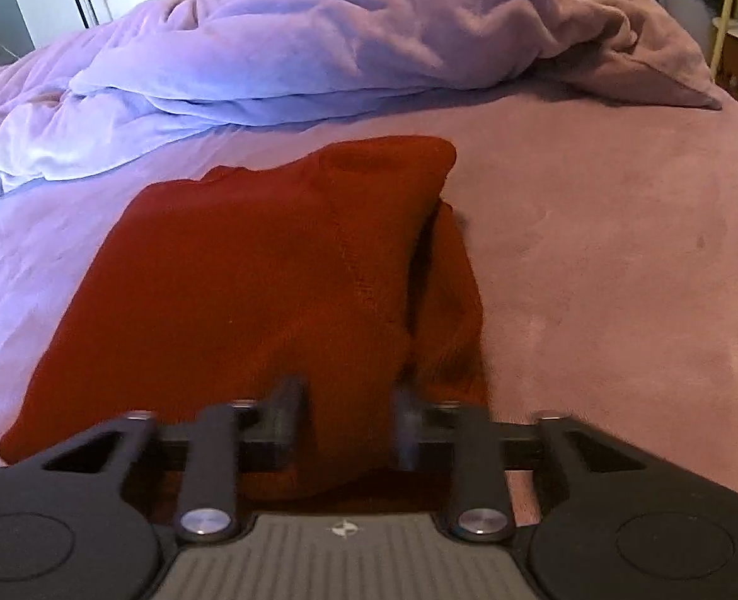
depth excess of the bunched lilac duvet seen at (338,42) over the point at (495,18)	56 millimetres.
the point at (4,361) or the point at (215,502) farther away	The point at (4,361).
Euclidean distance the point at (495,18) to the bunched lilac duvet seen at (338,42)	152 millimetres.
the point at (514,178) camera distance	306 millimetres.
